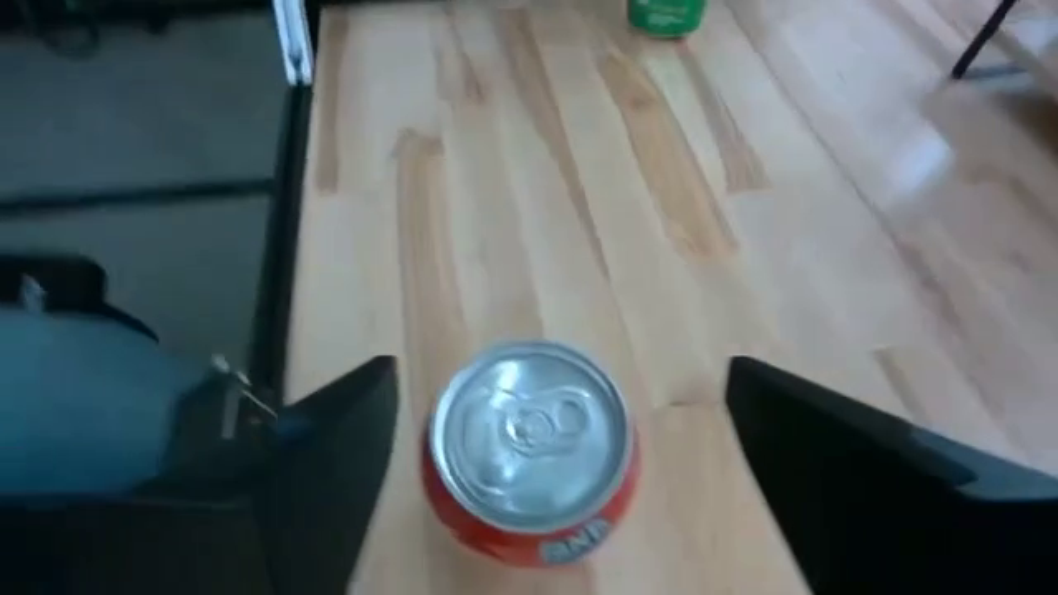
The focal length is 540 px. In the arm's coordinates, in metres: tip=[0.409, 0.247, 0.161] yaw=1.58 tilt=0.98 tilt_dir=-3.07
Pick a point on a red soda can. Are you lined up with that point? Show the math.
Red soda can: at (533, 443)
Where the gripper would land if lowered straight down: (578, 454)
Offset right in the image ≈ -0.012 m
Offset up in the image ≈ 0.003 m
Image right, in the arm's axes = (cos(yaw), sin(yaw)) = (cos(1.58), sin(1.58)) = (-0.009, 1.000)
Image up, in the arm's axes = (-sin(yaw), cos(yaw)) = (-1.000, -0.009)
Move = offset right · image right + offset up · image up = -0.012 · (-0.009, 1.000) + 0.003 · (-1.000, -0.009) = (-0.003, -0.012) m
Target = tip + move = (0.409, 0.247) + (-0.003, -0.012) = (0.406, 0.235) m
Distance to move = √((-0.003)² + (-0.012)²) = 0.012 m
Lined up (within 0.02 m)? 0.012 < 0.02, so yes
